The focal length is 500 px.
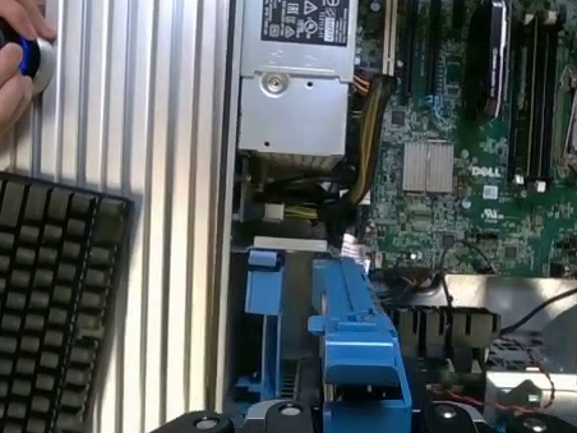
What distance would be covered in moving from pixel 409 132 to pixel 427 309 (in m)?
0.159

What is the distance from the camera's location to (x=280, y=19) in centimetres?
29.4

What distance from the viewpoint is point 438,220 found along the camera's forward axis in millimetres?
444

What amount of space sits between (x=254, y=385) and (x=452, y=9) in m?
0.358

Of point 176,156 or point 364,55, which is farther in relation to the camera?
point 176,156

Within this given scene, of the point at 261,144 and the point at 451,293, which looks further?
the point at 451,293

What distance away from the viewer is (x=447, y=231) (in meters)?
0.444

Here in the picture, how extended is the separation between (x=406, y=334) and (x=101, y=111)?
33.2 centimetres

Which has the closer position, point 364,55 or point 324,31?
point 324,31

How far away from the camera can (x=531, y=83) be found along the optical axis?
16.82 inches

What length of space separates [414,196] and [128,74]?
28.3 cm

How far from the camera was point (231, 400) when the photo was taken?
345 mm

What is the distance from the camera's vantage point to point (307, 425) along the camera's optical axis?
0.099 m

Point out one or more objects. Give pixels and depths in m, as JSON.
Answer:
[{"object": "blue bay rails", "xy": [264, 288], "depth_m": 0.308}, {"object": "keyboard", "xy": [26, 328], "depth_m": 0.441}]

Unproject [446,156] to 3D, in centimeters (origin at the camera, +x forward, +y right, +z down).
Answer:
(43.2, 13.8, -5.2)

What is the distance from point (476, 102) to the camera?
1.281 feet

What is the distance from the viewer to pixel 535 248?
44.4 centimetres

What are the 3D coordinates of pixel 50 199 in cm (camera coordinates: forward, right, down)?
(43.6, -20.1, -1.4)
